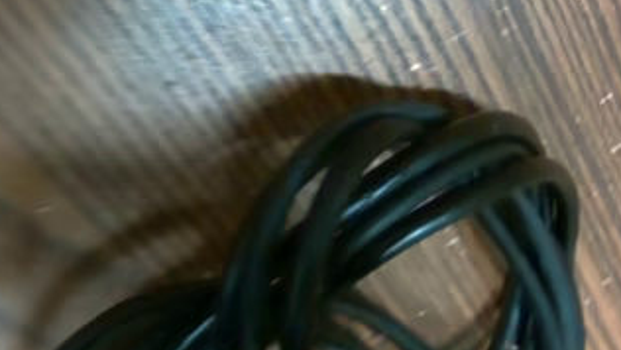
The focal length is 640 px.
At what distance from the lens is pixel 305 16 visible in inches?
4.56

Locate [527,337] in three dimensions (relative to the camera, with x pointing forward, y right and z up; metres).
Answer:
(0.149, 0.047, -0.036)

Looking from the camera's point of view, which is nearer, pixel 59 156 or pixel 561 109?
pixel 59 156

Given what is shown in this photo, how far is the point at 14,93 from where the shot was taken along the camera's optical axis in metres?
0.101

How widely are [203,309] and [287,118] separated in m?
0.039

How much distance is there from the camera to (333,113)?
124 millimetres

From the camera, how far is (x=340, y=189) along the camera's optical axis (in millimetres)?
113

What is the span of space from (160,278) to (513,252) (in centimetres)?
7.1

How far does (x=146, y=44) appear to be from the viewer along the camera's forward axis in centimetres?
10.7

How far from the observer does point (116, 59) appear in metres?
0.106

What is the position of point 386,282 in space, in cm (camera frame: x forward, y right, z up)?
(14.3, 1.6, -2.3)

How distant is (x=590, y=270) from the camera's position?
16.4cm

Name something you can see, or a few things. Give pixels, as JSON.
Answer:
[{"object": "coiled cables", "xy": [419, 195]}]

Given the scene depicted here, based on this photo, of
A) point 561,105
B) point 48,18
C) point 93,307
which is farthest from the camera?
point 561,105

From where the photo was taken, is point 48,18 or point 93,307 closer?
point 48,18

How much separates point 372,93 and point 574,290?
6.1 cm

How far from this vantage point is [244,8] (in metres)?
0.111

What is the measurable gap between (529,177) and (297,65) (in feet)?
0.159
